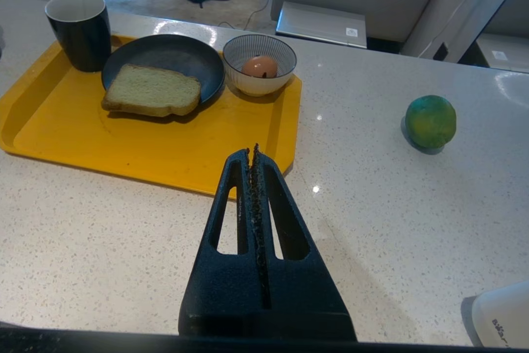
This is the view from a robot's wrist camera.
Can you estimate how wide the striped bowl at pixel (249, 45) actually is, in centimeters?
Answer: I'd say 11.2cm.
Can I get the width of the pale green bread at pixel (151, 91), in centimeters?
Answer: About 13.6cm.
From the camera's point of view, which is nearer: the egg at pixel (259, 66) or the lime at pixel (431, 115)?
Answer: the lime
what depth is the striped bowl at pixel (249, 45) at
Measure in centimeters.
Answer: That's 51.7cm.
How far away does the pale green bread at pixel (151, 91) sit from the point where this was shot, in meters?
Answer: 0.469m, roughly.
